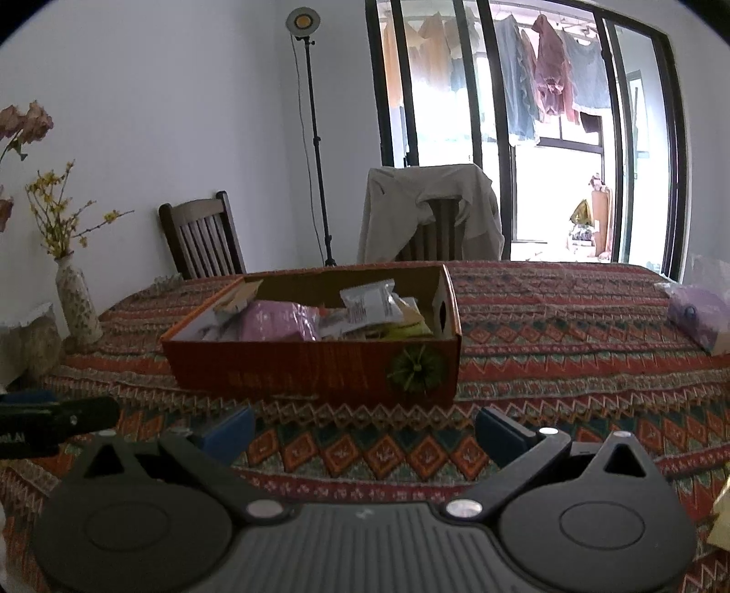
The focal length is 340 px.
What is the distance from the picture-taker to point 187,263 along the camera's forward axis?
95.7cm

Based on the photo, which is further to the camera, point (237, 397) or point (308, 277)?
point (308, 277)

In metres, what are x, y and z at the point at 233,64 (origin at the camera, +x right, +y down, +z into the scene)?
(-0.629, -1.256, 1.146)

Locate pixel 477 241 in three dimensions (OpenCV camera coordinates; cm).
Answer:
(41.3, -32.4, 118.0)

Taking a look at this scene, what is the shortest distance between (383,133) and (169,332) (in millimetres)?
1889

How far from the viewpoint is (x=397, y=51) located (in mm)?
1576

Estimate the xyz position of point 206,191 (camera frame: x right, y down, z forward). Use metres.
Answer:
(-0.616, -0.534, 1.129)

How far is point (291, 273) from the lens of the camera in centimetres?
52.7

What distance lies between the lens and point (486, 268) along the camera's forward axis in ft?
2.236

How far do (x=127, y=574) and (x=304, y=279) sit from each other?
1.683ft

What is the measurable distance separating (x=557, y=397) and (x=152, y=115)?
124.3 centimetres

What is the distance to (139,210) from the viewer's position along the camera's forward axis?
0.791m

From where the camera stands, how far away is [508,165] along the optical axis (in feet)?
5.953

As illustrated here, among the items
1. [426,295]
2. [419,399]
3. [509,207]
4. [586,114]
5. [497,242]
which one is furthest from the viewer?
[586,114]

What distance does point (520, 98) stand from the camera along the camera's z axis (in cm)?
189.8

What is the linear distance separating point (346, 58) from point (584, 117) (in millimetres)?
2617

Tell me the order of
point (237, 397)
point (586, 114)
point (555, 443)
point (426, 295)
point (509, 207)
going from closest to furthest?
1. point (555, 443)
2. point (237, 397)
3. point (426, 295)
4. point (509, 207)
5. point (586, 114)

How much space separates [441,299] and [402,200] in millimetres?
886

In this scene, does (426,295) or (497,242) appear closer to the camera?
(426,295)

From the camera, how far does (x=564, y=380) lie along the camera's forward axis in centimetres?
32.0

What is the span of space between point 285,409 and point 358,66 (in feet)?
6.843

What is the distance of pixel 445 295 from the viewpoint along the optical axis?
40.5 centimetres

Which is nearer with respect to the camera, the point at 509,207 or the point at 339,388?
the point at 339,388
